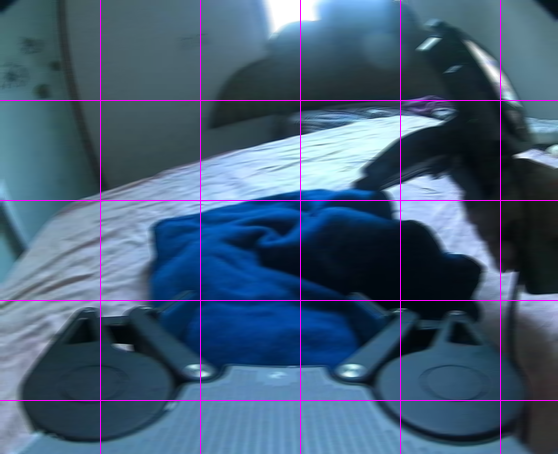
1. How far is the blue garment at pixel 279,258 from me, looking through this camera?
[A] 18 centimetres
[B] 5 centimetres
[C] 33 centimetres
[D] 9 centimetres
[A]
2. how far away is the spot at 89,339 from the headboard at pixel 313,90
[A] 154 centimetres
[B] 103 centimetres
[A]
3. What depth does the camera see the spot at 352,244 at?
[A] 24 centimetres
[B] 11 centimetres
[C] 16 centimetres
[C]
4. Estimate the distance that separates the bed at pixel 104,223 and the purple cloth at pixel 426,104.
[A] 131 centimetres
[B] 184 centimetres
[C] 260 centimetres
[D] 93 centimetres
[A]
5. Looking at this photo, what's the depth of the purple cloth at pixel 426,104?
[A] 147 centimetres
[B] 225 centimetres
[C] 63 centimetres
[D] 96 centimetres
[D]
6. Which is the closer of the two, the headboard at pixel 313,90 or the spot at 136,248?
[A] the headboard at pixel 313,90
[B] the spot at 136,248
[B]
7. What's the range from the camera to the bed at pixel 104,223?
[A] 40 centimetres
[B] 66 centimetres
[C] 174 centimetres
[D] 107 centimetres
[A]
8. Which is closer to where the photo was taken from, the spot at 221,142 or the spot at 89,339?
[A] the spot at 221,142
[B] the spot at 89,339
[B]
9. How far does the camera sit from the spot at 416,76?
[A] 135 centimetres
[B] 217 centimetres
[A]
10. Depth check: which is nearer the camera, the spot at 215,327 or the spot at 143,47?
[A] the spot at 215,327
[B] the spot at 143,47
[A]
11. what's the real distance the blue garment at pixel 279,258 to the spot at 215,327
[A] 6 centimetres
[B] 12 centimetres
[A]
